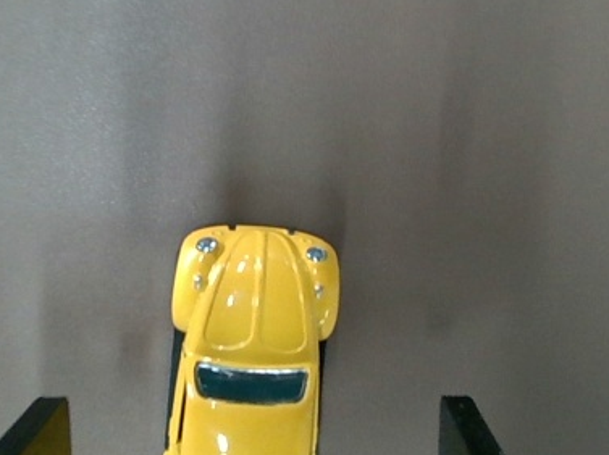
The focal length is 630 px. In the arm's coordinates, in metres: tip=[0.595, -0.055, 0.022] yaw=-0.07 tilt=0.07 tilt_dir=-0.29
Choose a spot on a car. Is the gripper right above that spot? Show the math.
Car: pixel (243, 399)
Going straight down, the gripper lands at: (256, 408)
Error right in the image ≈ -0.003 m
Error up in the image ≈ 0.004 m
Image right, in the arm's axes = (cos(yaw), sin(yaw)) = (cos(-0.07), sin(-0.07)) = (0.998, -0.070)
Image up, in the arm's axes = (-sin(yaw), cos(yaw)) = (0.070, 0.998)
Move = error right × image right + error up × image up = -0.003 × (0.998, -0.070) + 0.004 × (0.070, 0.998) = (-0.003, 0.004) m
Target = tip + move = (0.595, -0.055) + (-0.003, 0.004) = (0.592, -0.051) m
Distance to move = √((-0.003)² + 0.004²) = 0.005 m
Lined up (within 0.02 m)? 0.005 < 0.02, so yes
